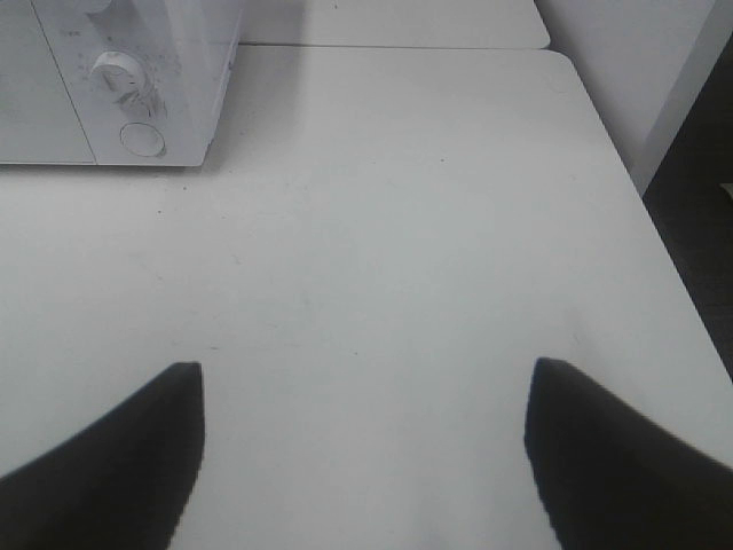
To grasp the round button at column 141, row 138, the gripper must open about 4 centimetres.
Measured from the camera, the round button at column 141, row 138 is 49 centimetres away.
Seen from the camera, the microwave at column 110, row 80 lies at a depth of 43 centimetres.
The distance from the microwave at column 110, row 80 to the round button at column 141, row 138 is 7 centimetres.
